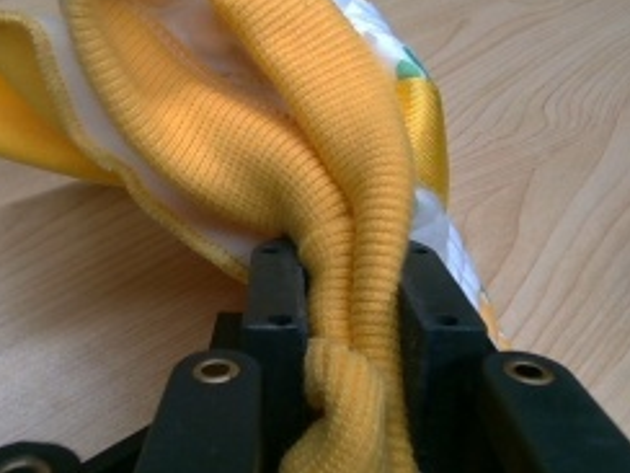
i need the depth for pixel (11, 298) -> Somewhere near 0.180 m.
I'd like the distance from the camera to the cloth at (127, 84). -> I'd say 0.095 m.
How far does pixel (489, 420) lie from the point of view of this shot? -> Depth: 0.068 m.
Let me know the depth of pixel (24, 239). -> 0.192 m.
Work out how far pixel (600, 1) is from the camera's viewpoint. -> Somewhere near 0.383 m.
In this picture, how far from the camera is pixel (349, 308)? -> Close to 0.092 m.
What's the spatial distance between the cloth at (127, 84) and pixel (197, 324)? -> They're about 0.113 m apart.
